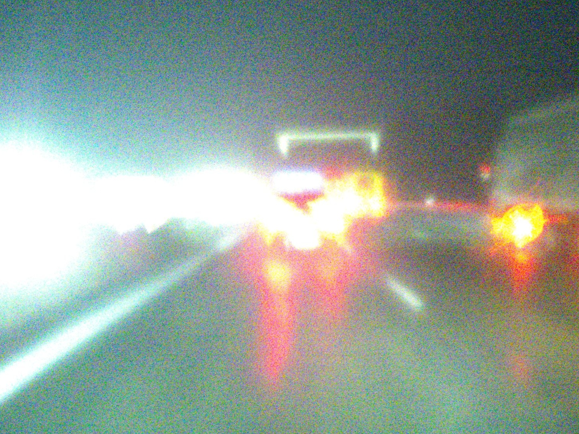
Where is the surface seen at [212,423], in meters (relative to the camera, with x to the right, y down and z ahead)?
(-0.51, 1.37, 8.96)

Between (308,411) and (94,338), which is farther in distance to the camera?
(94,338)

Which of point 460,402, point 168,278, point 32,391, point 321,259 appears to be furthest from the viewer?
point 321,259

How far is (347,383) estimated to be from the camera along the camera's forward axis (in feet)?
35.4

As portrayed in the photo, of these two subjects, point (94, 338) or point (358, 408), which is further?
point (94, 338)

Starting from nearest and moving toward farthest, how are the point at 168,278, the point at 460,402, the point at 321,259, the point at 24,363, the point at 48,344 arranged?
the point at 460,402
the point at 24,363
the point at 48,344
the point at 168,278
the point at 321,259

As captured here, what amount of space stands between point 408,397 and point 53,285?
28.1 feet

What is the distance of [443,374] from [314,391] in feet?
4.95

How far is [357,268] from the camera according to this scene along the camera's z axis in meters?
30.9

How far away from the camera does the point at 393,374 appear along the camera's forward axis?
11.2m

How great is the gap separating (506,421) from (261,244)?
21857mm

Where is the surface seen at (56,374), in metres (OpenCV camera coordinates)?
(-1.97, 1.32, 11.35)

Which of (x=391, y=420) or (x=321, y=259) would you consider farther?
(x=321, y=259)

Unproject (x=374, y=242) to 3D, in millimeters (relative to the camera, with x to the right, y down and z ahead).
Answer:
(1958, 573, 30862)

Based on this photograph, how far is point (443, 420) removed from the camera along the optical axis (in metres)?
9.19

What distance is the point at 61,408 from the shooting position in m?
9.53

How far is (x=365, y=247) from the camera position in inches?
1211

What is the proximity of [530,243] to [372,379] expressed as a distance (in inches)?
1036

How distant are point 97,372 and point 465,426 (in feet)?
12.0

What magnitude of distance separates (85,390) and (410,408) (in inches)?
100

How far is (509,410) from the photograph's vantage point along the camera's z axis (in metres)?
9.54

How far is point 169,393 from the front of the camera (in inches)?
404

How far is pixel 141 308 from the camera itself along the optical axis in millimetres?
17686
